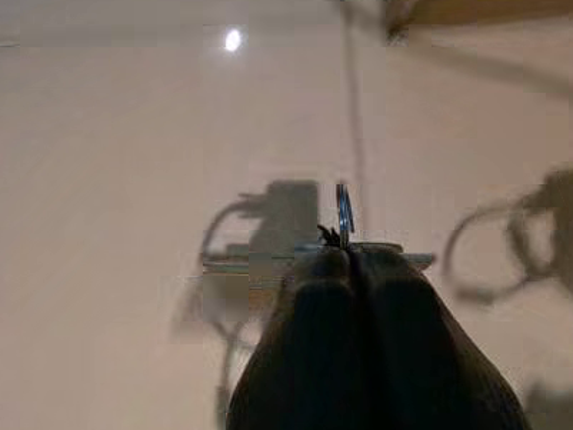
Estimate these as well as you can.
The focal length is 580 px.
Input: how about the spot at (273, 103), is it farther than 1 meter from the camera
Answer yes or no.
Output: no
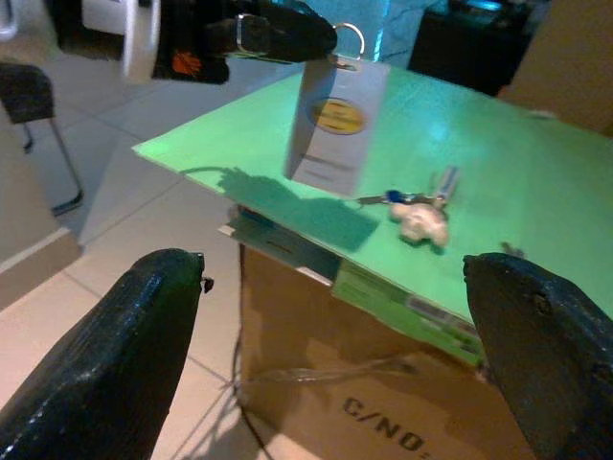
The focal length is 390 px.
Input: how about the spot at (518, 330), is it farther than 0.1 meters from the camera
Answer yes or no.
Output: no
